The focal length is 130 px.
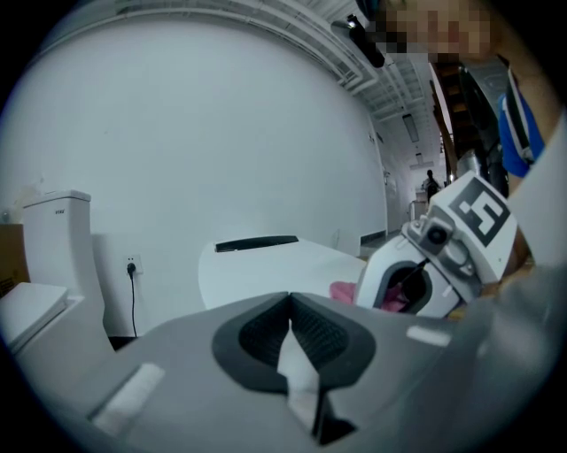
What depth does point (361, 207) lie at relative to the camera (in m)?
1.297

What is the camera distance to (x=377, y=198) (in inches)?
63.20

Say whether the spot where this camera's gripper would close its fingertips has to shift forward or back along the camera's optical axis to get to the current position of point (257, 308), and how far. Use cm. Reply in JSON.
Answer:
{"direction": "back", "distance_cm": 3.5}

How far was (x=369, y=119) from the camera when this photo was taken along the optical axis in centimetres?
178.1

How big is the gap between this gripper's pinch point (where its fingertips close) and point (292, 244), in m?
0.371

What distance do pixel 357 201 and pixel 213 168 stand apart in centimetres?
127.6

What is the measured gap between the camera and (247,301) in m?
0.084

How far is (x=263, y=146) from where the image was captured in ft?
2.307

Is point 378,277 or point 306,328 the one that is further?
point 378,277

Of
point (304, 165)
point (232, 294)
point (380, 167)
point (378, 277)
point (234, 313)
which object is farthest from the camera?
point (380, 167)

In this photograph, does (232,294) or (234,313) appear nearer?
(234,313)

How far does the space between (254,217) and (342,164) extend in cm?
97.8

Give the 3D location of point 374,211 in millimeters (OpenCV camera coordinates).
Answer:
(1103, -173, 1512)

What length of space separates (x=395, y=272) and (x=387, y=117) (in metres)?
3.565

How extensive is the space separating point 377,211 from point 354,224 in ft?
2.253

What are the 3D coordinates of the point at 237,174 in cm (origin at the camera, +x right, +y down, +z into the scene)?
(-24.8, -25.2, 62.6)

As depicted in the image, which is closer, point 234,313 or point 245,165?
point 234,313

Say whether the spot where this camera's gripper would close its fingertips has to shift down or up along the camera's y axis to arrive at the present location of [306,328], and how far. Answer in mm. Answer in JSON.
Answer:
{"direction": "down", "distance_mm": 19}

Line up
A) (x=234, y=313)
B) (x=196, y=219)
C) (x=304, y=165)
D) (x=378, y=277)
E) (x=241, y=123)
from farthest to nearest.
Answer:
(x=304, y=165), (x=241, y=123), (x=196, y=219), (x=378, y=277), (x=234, y=313)

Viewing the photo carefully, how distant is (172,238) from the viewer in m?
0.464

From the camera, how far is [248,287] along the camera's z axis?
209 mm

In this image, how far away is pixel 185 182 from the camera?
0.494m

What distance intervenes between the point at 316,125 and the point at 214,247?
119.2cm

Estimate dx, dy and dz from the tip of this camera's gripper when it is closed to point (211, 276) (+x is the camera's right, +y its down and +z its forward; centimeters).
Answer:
(-15.8, 5.0, 12.4)

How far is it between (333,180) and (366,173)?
742 mm

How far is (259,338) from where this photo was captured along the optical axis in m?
0.063

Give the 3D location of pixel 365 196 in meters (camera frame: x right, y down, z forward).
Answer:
(0.887, -0.316, 1.371)
